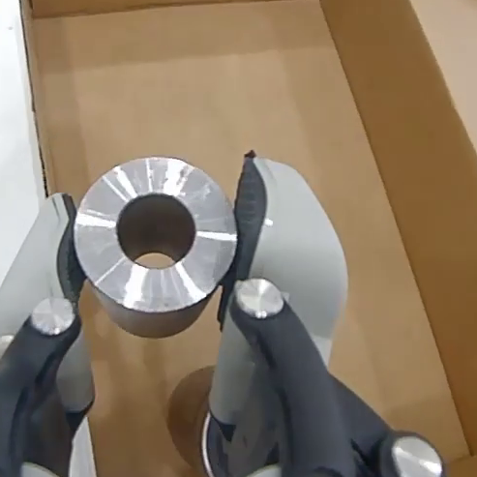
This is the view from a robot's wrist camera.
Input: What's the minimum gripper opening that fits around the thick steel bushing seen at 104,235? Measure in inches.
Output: Approx. 1.5 in.
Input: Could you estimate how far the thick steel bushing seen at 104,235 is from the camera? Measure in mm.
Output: Approx. 111 mm.
